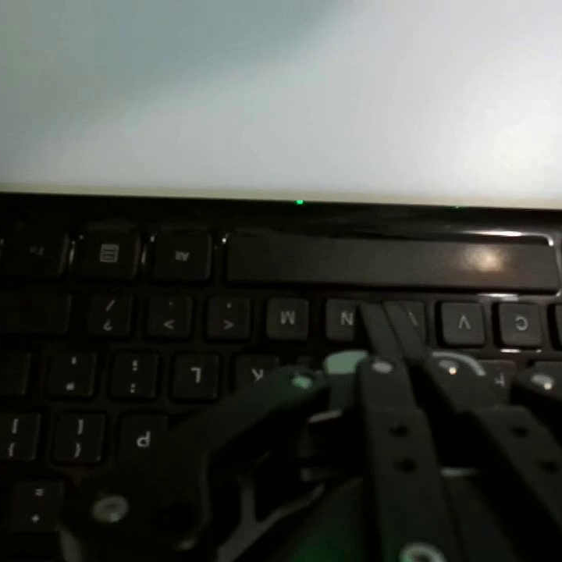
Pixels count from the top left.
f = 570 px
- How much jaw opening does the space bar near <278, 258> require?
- The space bar near <278, 258>: about 16 millimetres.
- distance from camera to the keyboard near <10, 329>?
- I'd say 181 millimetres.
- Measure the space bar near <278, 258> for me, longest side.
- Around 111 millimetres long.
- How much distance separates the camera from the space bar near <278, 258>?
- I'd estimate 191 millimetres.
